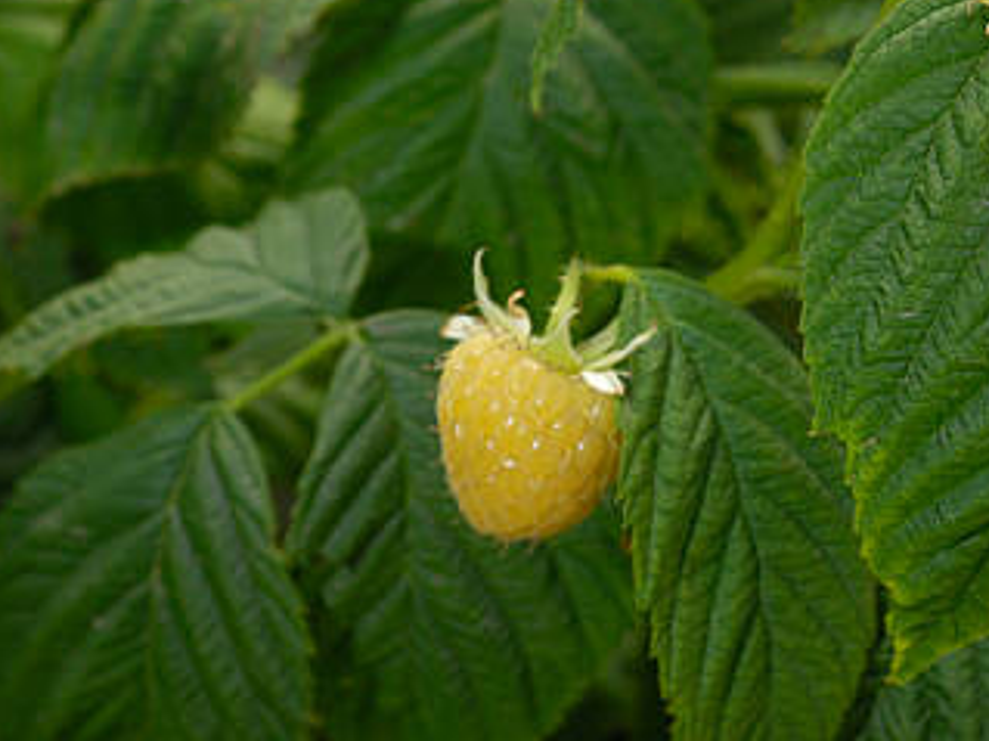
> How far from the camera would you say the green leaf located at (984, 317) is?
(A) 11 cm
(B) 25 cm
(B) 25 cm
> How far from the camera would you say the yellow raspberry fruit located at (528, 417) is?
(A) 56 cm
(B) 28 cm
(B) 28 cm
> How far from the camera would you say point (82, 506) is?
(A) 9 cm
(B) 5 cm
(C) 31 cm
(D) 16 cm
(C) 31 cm
> How far from the camera would you say point (364, 354) is?
(A) 30 cm
(B) 45 cm
(A) 30 cm
> How far from the camera would you say point (851, 308) is?
(A) 25 cm
(B) 45 cm
(A) 25 cm
> How far from the camera would you say point (553, 150) is?
(A) 7 cm
(B) 16 cm
(C) 33 cm
(C) 33 cm
> How far is it from point (851, 308) over to the yellow raspberry fruit located at (528, 417)?
(A) 10 cm
(B) 4 cm
(B) 4 cm
> How distant is the green leaf located at (984, 317) from point (364, 354)?
(A) 5 cm
(B) 9 cm
(B) 9 cm
